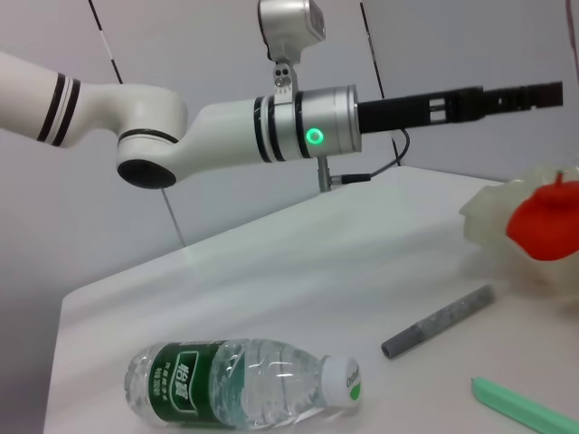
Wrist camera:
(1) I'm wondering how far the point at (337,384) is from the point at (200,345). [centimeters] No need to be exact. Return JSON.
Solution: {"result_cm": 11}
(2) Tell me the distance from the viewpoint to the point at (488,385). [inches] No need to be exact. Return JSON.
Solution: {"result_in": 14}
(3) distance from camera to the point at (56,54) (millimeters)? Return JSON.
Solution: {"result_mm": 765}
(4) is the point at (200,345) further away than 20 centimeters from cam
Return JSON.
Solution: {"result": true}
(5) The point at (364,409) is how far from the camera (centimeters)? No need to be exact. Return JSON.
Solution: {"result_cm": 38}
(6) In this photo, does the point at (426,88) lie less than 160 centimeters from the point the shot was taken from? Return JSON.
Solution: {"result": true}
